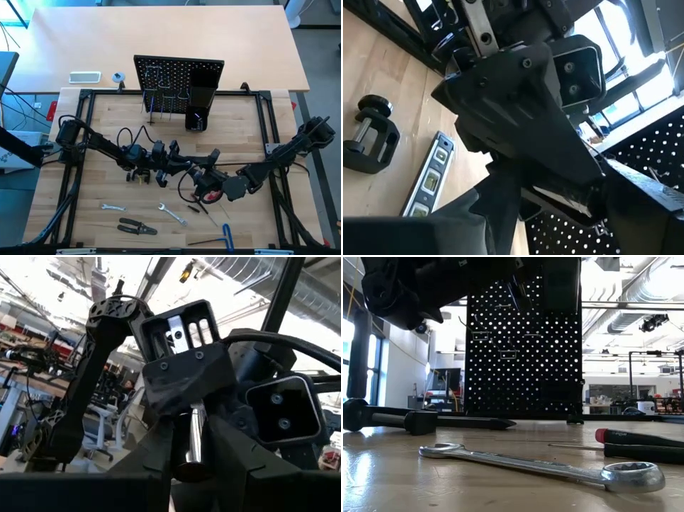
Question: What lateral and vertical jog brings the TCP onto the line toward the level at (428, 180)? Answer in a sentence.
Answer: Move 7.1 in left and 5.5 in down to align with the level at (428, 180).

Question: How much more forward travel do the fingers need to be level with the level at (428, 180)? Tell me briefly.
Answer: Roughly 7.9 in ahead of the tips.

